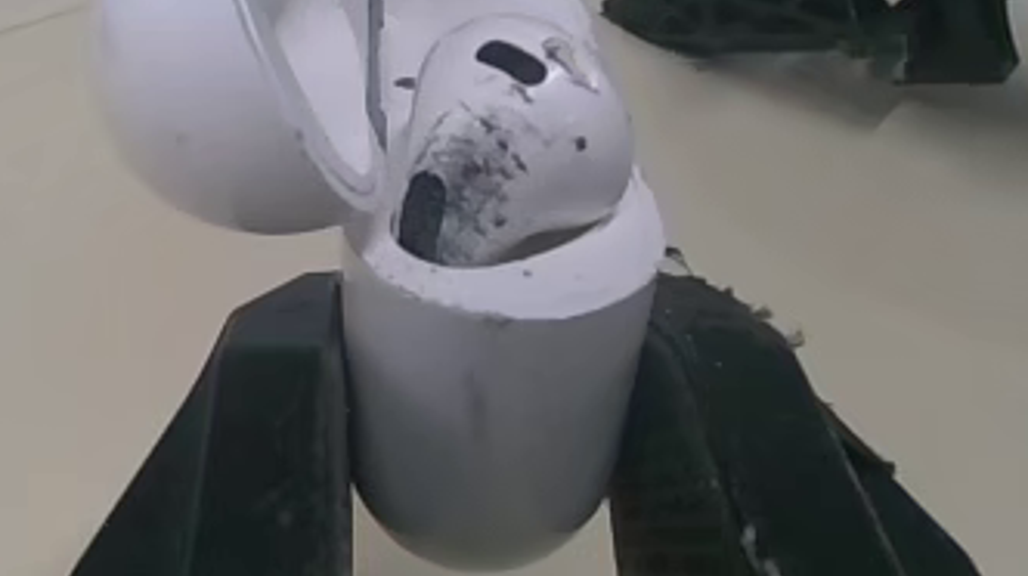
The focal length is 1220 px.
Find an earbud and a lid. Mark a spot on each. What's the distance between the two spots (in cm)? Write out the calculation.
Earbud: at (515, 147), depth ~ 7.2 cm
Lid: at (239, 1), depth ~ 6.6 cm
Difference in the image plane ~ 1.7 cm
Depth difference = 7.2 - 6.6 = 0.6 cm
Distance = sqrt(difference in the image plane**2 + depth difference**2) = sqrt(1.7**2 + 0.6**2) = 1.8 cm
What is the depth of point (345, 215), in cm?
7.2
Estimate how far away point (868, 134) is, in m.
0.315
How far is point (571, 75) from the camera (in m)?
0.074
